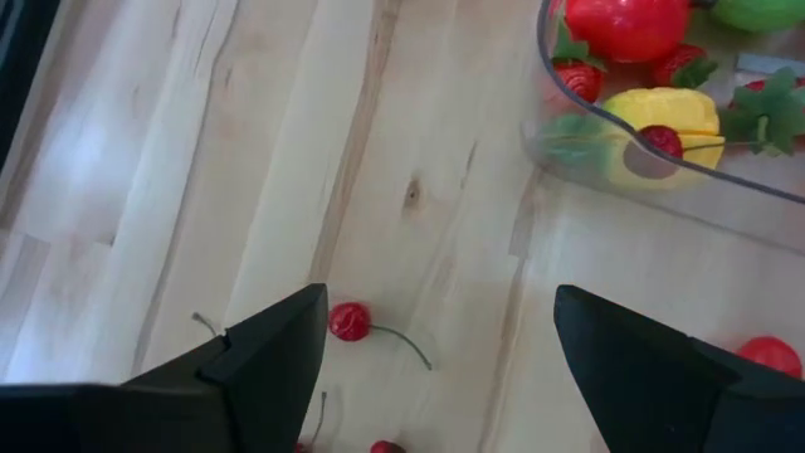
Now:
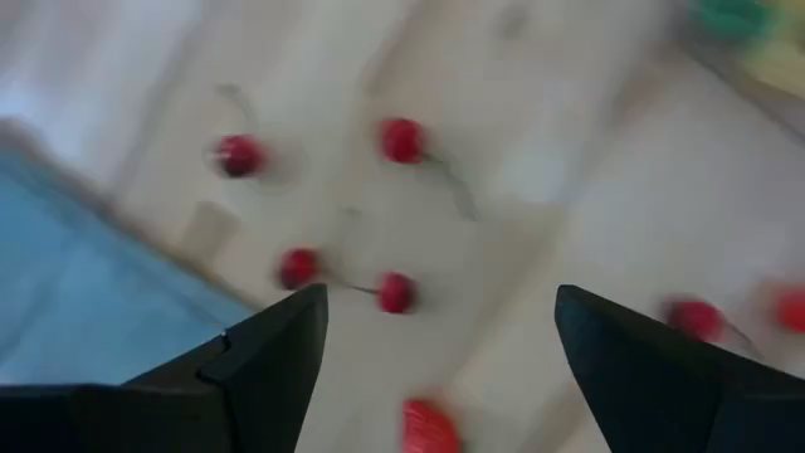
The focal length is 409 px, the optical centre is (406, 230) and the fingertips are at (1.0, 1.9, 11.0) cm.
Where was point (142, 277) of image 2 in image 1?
out of view
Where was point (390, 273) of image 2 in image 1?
[377, 442]
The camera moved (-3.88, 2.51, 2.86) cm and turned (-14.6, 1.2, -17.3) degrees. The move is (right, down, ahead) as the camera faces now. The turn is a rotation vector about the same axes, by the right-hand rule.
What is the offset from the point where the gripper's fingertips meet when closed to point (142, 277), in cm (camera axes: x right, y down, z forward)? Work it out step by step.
Match in image 1: out of view, so can't triangulate
Depth by eye ≈ 22.3 cm
Right of the camera = (x − centre x) × depth ÷ focal length = (142 − 406) × 22.3 ÷ 409 = -14.4 cm
Down from the camera = (y − centre y) × depth ÷ focal length = (277 − 230) × 22.3 ÷ 409 = 2.6 cm
From the fingertips = (right, down, depth) − fingertips = (-14.4, 2.6, 22.3) − (1.0, 1.9, 11.0) = (-15.4, 0.7, 11.3) cm
Between the fingers? no
